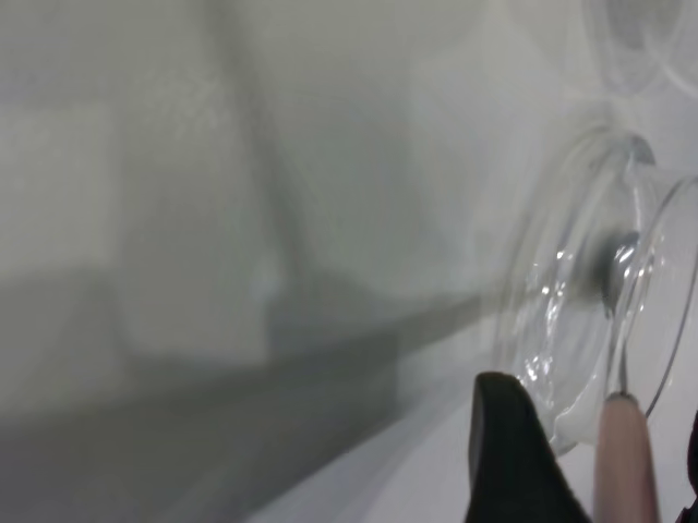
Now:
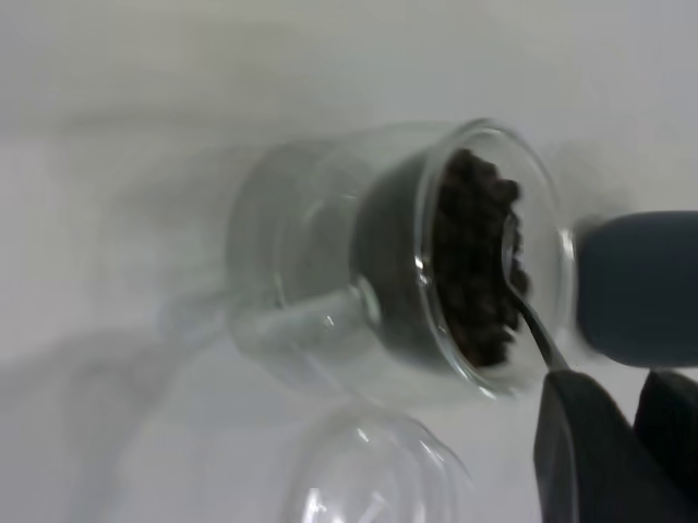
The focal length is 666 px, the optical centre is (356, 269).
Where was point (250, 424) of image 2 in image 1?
[527, 62]
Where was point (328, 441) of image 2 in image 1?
[572, 152]
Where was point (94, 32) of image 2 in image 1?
out of view
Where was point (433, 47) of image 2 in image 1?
out of view
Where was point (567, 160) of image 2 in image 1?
out of view
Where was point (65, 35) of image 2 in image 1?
out of view
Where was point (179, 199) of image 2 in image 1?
out of view
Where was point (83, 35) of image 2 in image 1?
out of view
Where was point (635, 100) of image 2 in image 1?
out of view
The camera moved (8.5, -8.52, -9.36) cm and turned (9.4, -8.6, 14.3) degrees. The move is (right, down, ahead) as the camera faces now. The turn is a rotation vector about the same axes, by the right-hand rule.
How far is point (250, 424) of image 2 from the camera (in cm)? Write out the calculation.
In image 1: (527, 62)
Lens distortion: small
Corrected for the turn = (527, 62) rotated by (-9.4, 8.6, -14.3) degrees = (584, 122)
Disparity in x = 584 - 250 = 334 px
Pixels from centre = 584 - 356 = 228 px
Depth = (focal length * move right - pixels from centre * move ahead) / disparity = (666 * 8.5 - 228 * (-9.36)) / 334 = (5661 - (-2134.08)) / 334 = 7795.08 / 334 = 23.3 cm
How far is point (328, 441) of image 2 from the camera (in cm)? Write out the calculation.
In image 1: (572, 152)
Lens distortion: small
Corrected for the turn = (572, 152) rotated by (-9.4, 8.6, -14.3) degrees = (658, 194)
Disparity in x = 658 - 328 = 330 px
Pixels from centre = 658 - 356 = 302 px
Depth = (focal length * move right - pixels from centre * move ahead) / disparity = (666 * 8.5 - 302 * (-9.36)) / 330 = (5661 - (-2826.72)) / 330 = 8487.72 / 330 = 25.7 cm
